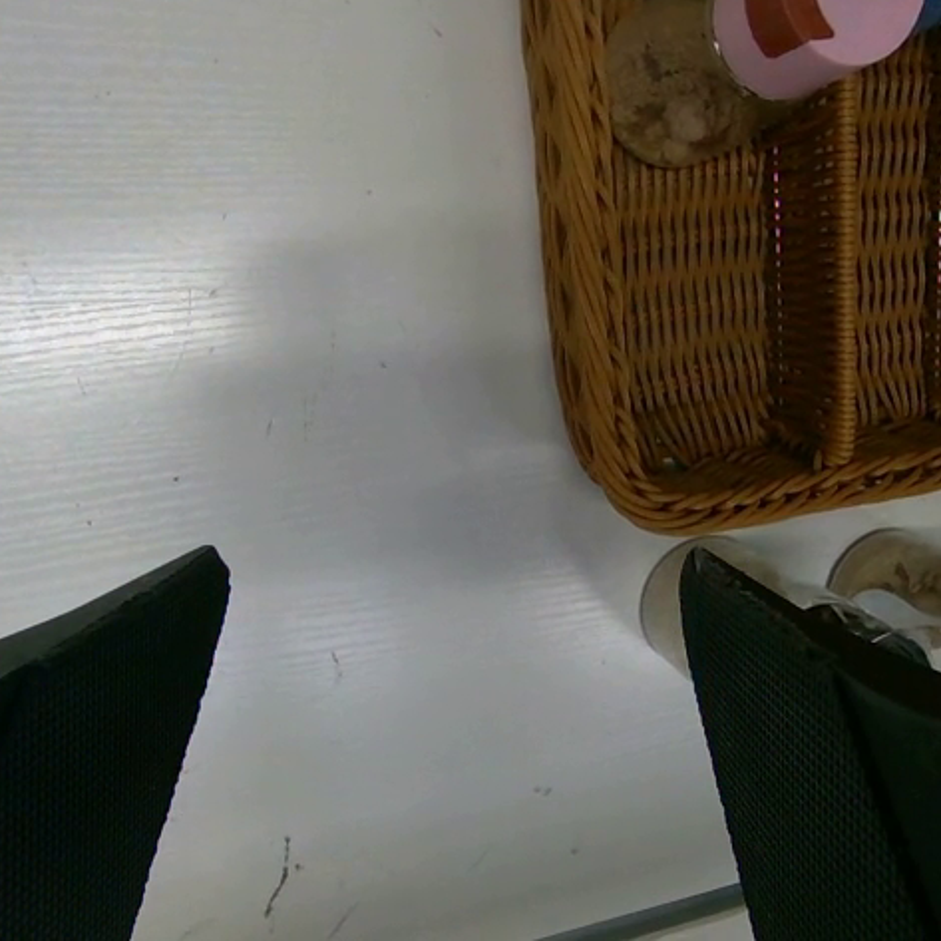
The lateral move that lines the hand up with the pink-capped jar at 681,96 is 3 inches right.
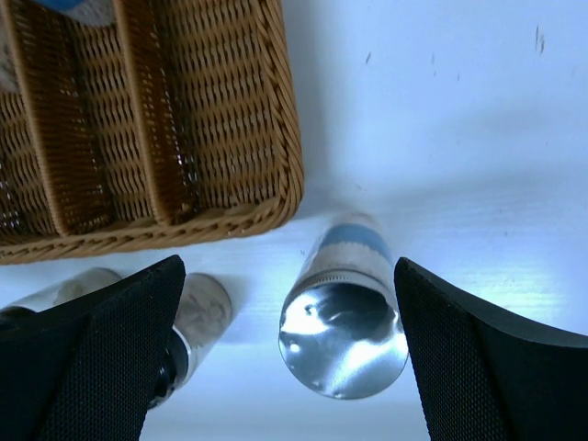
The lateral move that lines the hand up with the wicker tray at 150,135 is 4 inches left.
